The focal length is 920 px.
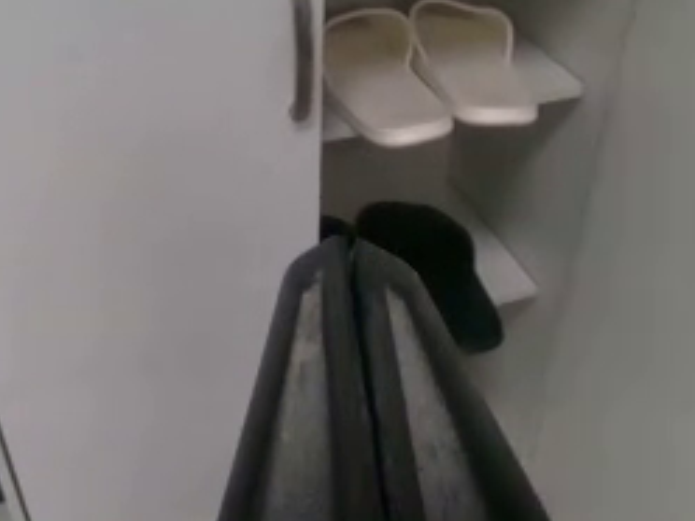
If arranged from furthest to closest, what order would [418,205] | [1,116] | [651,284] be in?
[418,205] → [651,284] → [1,116]

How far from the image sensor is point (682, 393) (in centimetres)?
62.3

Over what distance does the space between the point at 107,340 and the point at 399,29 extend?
0.889ft

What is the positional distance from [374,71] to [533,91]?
4.07 inches

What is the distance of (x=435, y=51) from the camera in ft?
2.006

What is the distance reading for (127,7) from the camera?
15.91 inches

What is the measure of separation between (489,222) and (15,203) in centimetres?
45.6

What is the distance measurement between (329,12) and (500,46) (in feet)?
0.505

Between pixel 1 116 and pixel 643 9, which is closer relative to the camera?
pixel 1 116

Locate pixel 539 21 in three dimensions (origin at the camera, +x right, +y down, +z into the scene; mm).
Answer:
(132, -166, 664)

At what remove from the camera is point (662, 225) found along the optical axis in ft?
1.952

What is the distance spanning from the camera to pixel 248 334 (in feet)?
1.818

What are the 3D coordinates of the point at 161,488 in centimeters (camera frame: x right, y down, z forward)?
(-12.6, 15.5, 61.2)

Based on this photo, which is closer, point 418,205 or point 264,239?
point 264,239

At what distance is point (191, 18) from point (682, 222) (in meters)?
0.327

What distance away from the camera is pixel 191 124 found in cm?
45.2

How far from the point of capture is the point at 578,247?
2.242 ft

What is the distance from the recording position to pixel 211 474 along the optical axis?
24.22 inches

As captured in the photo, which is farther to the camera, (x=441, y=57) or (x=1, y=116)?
(x=441, y=57)

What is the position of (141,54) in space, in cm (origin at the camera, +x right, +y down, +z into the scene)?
(-9.4, -9.3, 42.1)

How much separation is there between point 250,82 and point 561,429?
1.468 ft

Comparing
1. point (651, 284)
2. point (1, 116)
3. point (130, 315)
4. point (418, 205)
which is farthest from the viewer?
point (418, 205)

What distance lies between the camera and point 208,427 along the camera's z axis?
592 mm
